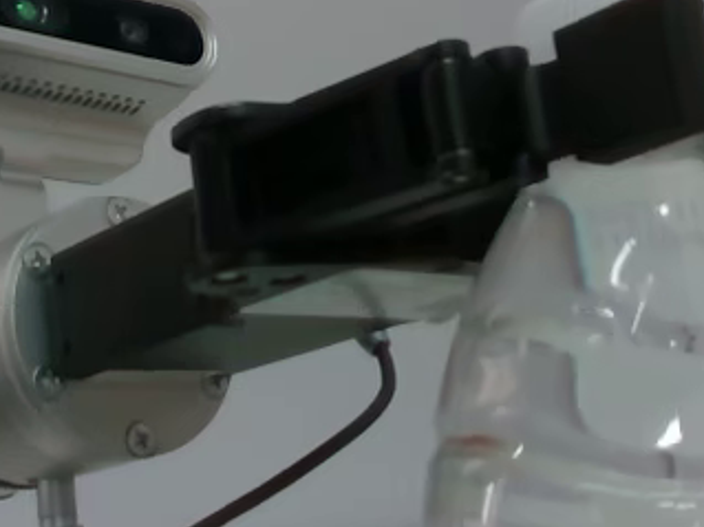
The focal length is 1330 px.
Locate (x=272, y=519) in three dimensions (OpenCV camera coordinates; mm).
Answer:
(-48, 154, 806)

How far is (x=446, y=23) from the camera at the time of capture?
80.2 centimetres

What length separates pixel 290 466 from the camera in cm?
75.6

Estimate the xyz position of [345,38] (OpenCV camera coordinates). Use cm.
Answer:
(-0.4, -13.2, 78.0)

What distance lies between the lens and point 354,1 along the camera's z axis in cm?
77.9

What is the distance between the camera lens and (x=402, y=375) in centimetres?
82.5

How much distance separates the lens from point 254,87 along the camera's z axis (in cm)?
76.5

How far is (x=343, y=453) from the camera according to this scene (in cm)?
81.7

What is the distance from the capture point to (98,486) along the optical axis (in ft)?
2.514

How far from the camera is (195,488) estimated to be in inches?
30.97

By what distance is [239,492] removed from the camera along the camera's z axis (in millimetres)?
797
